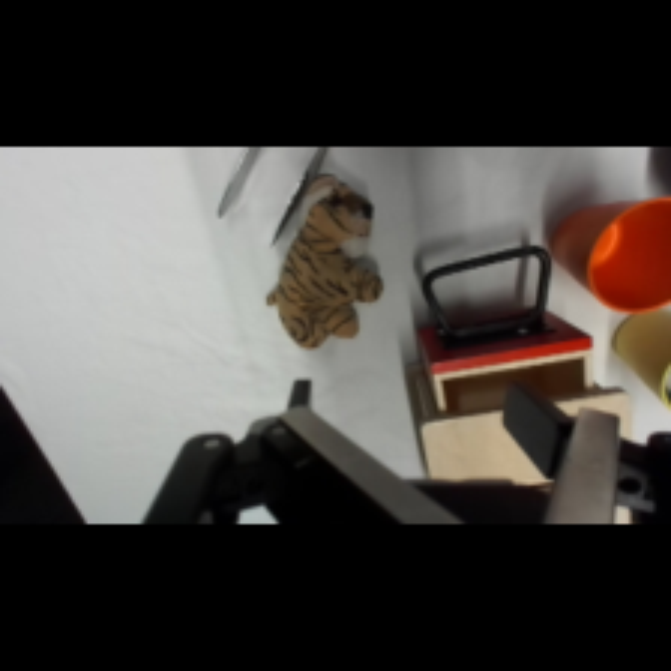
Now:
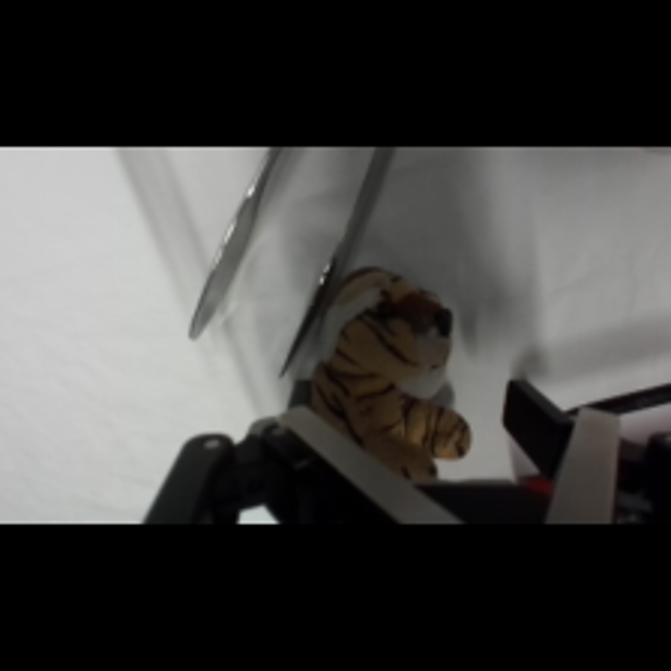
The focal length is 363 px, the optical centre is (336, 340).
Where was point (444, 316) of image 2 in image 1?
[368, 207]
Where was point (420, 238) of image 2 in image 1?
[362, 164]
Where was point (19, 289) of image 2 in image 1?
[97, 179]
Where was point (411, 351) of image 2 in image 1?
[347, 223]
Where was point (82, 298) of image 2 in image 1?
[142, 188]
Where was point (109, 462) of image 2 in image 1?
[151, 309]
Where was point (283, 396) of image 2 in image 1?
[272, 265]
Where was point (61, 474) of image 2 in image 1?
[115, 317]
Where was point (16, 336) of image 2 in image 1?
[92, 213]
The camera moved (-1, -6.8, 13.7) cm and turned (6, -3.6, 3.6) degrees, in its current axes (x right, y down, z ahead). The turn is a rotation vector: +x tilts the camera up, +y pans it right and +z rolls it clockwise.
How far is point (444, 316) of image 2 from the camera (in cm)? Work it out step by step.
Same point in image 1: (368, 207)
Lens distortion: small
With the camera's turn undone = (368, 207) rotated by (-6, 3.6, -3.6) degrees = (383, 246)
Parallax in y = 246 - 316 = -70 px
Pixels from centre = 246 - 340 = -94 px
Depth = (focal length * move down - pixels from centre * move ahead) / parallax = (363 * (-6.8) - (-94) * 13.7) / (-70) = (-2468.4 - (-1287.8)) / (-70) = -1180.6 / (-70) = 16.9 cm
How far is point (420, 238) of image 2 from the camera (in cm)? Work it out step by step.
Same point in image 1: (362, 164)
Lens distortion: small
With the camera's turn undone = (362, 164) rotated by (-6, 3.6, -3.6) degrees = (374, 206)
Parallax in x = 374 - 420 = -46 px
Pixels from centre = 374 - 336 = 38 px
Depth = (focal length * move right - pixels from centre * move ahead) / parallax = (363 * (-1) - 38 * 13.7) / (-46) = (-363 - 520.6) / (-46) = -883.6 / (-46) = 19.2 cm
